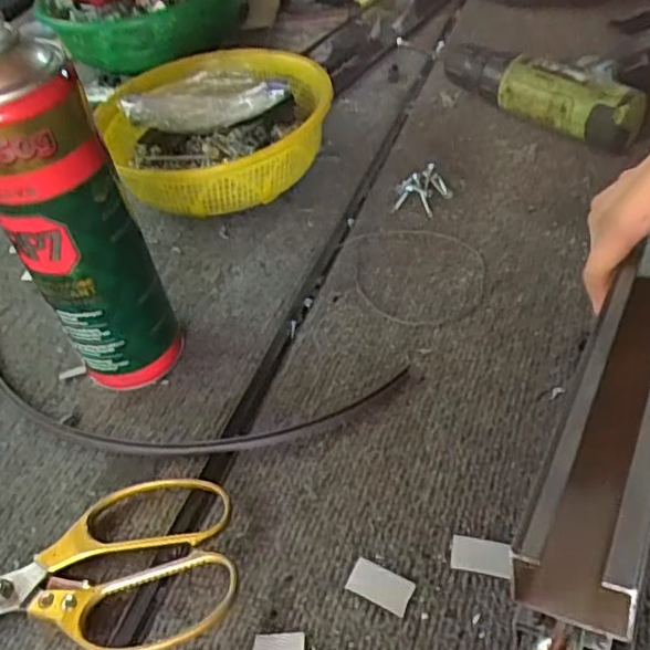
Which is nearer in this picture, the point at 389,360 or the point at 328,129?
the point at 389,360

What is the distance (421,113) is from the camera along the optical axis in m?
0.625

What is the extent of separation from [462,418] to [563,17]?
0.537 metres

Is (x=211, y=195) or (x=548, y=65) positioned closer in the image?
(x=211, y=195)

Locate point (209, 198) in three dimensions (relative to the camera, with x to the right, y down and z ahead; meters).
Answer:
(-0.086, -0.095, 0.501)

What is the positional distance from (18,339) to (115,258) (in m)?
0.155

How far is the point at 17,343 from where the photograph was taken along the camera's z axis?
0.467 meters

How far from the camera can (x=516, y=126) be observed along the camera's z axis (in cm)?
58.7

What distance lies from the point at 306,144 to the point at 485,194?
0.146 metres

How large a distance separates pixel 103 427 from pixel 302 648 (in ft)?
0.591

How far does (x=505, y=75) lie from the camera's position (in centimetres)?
57.1

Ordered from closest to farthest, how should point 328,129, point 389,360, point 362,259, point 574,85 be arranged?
point 389,360 → point 362,259 → point 574,85 → point 328,129

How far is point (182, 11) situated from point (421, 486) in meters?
0.575

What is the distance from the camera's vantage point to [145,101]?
1.874 ft

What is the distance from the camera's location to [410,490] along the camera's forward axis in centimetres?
35.8

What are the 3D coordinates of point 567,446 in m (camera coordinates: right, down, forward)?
(0.082, 0.041, 0.227)

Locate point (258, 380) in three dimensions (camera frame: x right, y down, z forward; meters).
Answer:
(-0.042, 0.035, 0.418)

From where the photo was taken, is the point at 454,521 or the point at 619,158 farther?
the point at 619,158

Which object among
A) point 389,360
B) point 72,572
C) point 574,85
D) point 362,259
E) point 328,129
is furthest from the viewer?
point 328,129

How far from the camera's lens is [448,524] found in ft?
1.126

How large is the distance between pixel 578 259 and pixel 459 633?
0.275 meters

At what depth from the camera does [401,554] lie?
335 mm

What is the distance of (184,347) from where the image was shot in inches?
17.54
